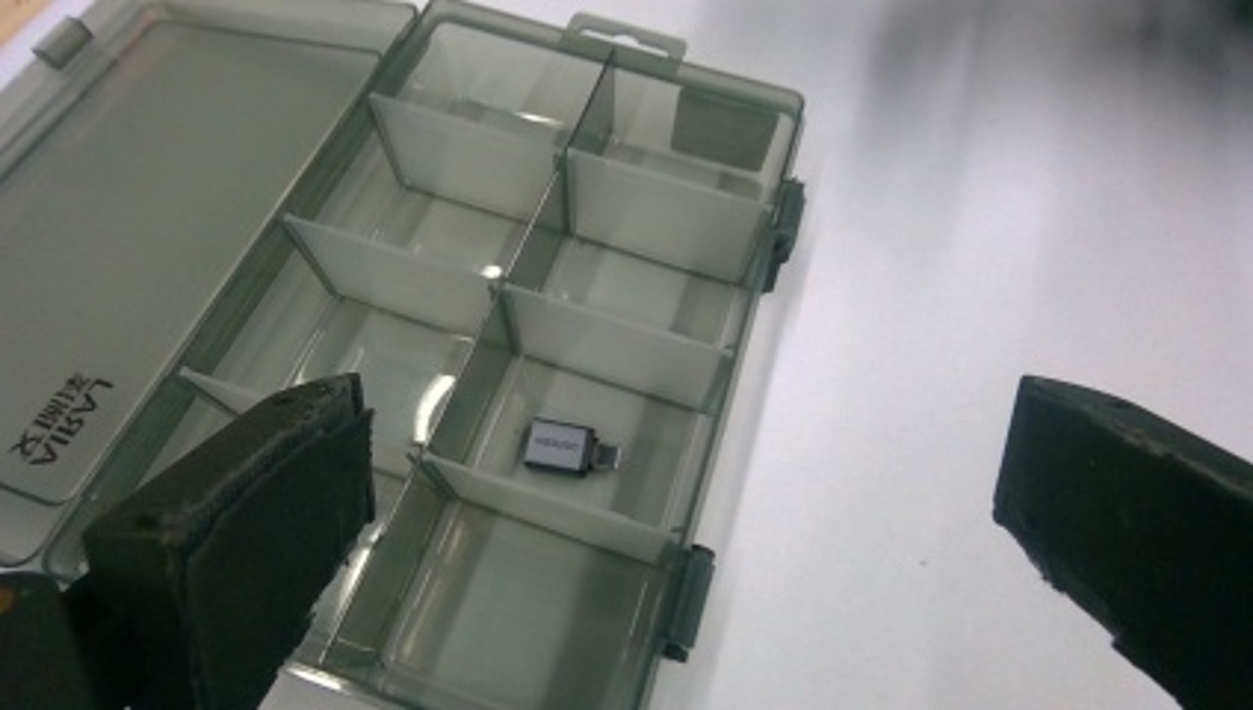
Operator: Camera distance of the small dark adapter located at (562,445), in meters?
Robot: 0.188 m
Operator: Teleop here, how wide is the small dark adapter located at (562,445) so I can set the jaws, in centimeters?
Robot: 1.4 cm
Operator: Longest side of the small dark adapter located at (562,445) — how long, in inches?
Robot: 1.1 in
